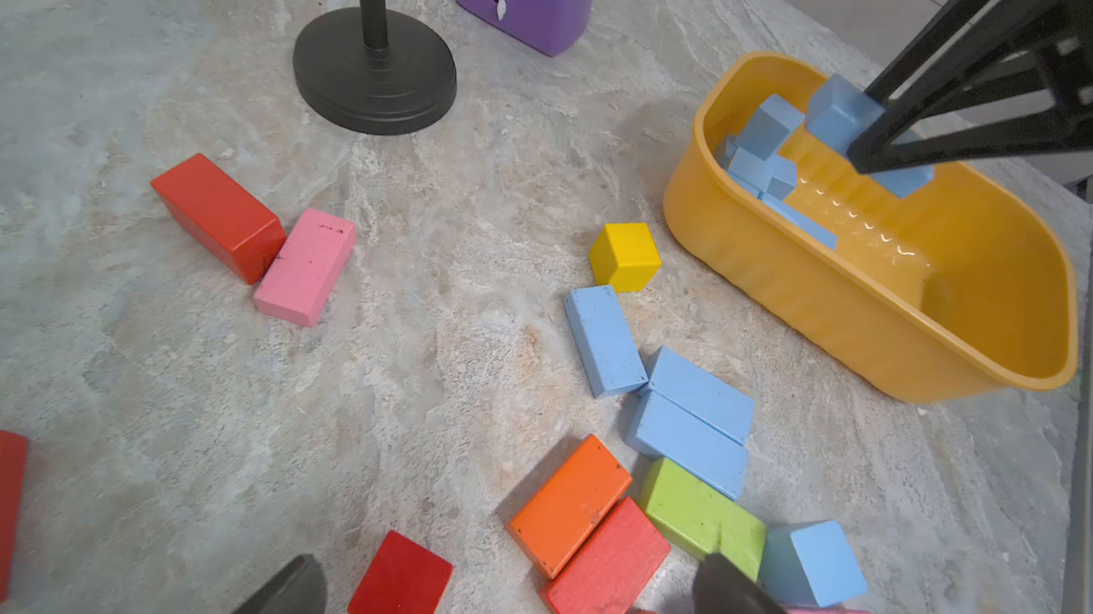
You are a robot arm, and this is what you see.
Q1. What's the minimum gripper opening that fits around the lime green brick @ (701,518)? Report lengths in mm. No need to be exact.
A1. 31 millimeters

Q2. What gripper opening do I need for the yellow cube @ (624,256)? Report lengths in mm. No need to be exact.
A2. 40 millimeters

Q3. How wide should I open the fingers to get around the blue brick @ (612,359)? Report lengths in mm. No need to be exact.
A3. 31 millimeters

